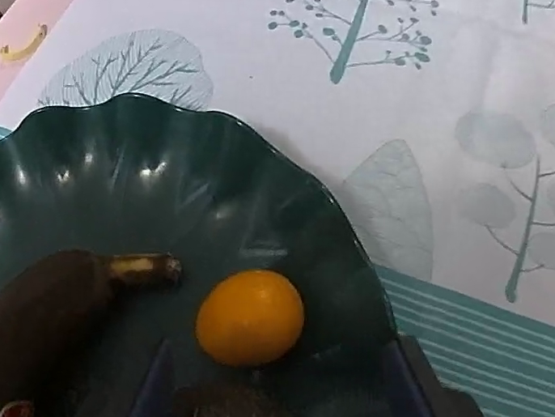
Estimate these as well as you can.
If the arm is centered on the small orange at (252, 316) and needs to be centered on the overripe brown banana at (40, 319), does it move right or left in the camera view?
left
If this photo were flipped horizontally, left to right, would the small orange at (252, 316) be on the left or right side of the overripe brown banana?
left
